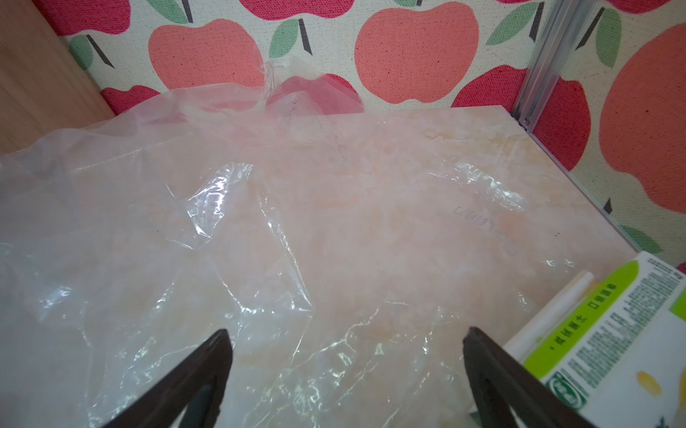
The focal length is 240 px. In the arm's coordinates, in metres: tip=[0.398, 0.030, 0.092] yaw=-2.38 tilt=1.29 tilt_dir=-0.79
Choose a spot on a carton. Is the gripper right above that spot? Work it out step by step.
Carton: at (608, 334)
Spot straight below the gripper: (350, 397)
Error right in the image ≈ 0.136 m
Error up in the image ≈ 0.017 m
Image right, in the arm's axes = (cos(yaw), sin(yaw)) = (cos(-2.38), sin(-2.38)) = (-0.724, -0.690)
Image up, in the arm's axes = (-sin(yaw), cos(yaw)) = (0.690, -0.724)
Move = error right × image right + error up × image up = 0.136 × (-0.724, -0.690) + 0.017 × (0.690, -0.724) = (-0.087, -0.106) m
Target = tip + move = (0.398, 0.030) + (-0.087, -0.106) = (0.311, -0.076) m
Distance to move = √((-0.087)² + (-0.106)²) = 0.137 m
Lined up (within 0.02 m)? 0.137 ≥ 0.02, so no
